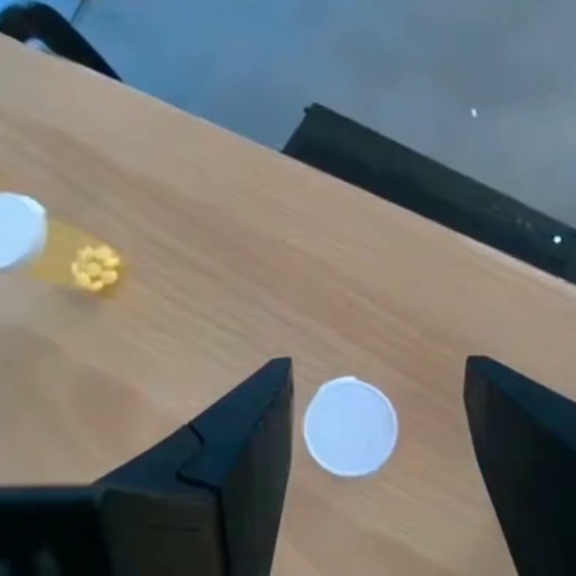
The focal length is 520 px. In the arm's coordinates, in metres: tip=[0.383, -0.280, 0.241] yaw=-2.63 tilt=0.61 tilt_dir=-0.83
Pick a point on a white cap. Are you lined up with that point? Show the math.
White cap: pixel (351, 423)
Spot straight below the gripper: (405, 392)
Offset right in the picture ≈ -0.013 m
Offset up in the picture ≈ -0.010 m
Picture right, in the arm's axes = (cos(yaw), sin(yaw)) = (cos(-2.63), sin(-2.63)) = (-0.872, -0.490)
Picture up, in the arm's axes = (-sin(yaw), cos(yaw)) = (0.490, -0.872)
Move = offset right × picture right + offset up × picture up = -0.013 × (-0.872, -0.490) + (-0.010) × (0.490, -0.872) = (0.006, 0.015) m
Goal = tip + move = (0.383, -0.280) + (0.006, 0.015) = (0.389, -0.265) m
Length of the move = √(0.006² + 0.015²) = 0.016 m
Lined up (within 0.02 m)? 0.016 < 0.02, so yes
